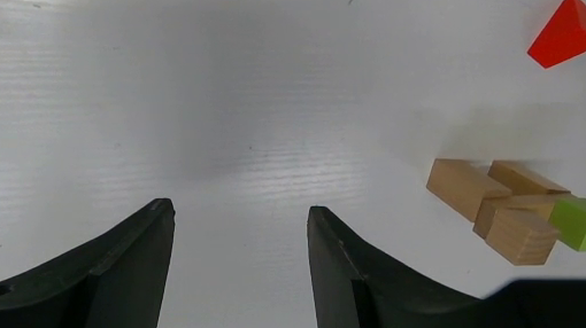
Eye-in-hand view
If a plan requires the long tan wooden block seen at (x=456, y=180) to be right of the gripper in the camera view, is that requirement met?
yes
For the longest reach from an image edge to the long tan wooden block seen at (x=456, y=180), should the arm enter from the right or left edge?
left
